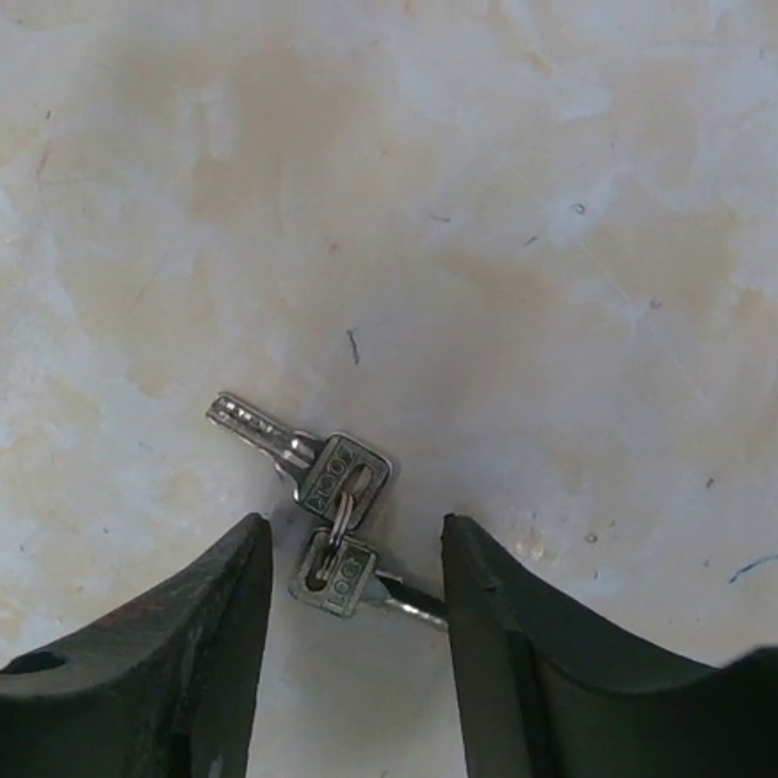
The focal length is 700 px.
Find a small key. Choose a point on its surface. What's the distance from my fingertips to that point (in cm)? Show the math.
Where the fingertips would meet: at (361, 528), depth ≈ 14.9 cm
Small key: at (330, 467), depth ≈ 15.0 cm
Ahead = object depth − fingertip depth = 15.0 − 14.9 = 0.1 cm
Right of the fingertips ≈ -0.7 cm
Down from the fingertips ≈ -1.3 cm
Total distance = √(ahead² + right² + down²) = √(0.1² + (-0.7)² + (-1.3)²) = 1.5 cm
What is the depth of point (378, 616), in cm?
15.5
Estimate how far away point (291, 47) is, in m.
0.144
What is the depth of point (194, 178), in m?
0.146
